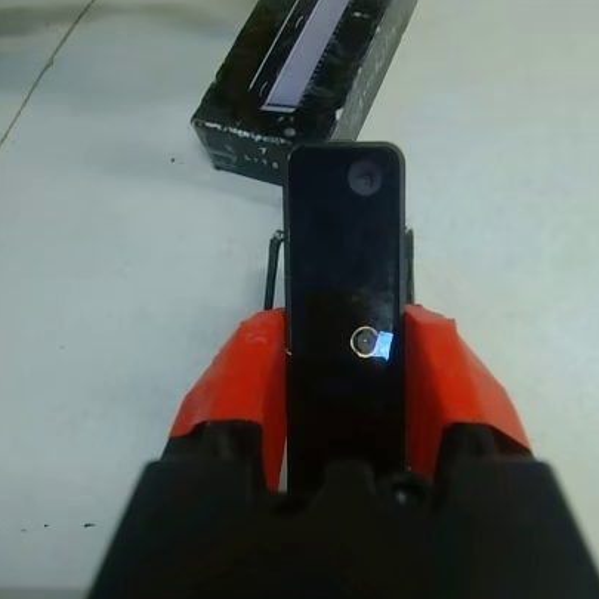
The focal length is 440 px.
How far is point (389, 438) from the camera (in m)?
0.11
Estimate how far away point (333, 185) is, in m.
0.10
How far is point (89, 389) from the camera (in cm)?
16.1
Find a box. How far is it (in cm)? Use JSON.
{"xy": [300, 77], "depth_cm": 16.4}
